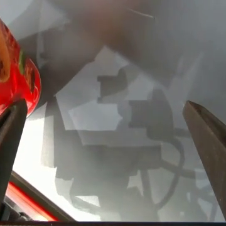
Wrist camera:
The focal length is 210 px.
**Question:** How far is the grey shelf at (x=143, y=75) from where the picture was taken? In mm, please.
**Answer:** About 194 mm.

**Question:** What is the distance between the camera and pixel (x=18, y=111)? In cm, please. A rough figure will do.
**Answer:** About 10 cm.

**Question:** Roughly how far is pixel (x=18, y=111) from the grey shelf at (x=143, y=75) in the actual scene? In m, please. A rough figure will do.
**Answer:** About 0.12 m.

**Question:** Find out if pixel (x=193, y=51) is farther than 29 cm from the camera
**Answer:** No.

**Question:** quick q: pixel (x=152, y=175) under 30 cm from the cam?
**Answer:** Yes.

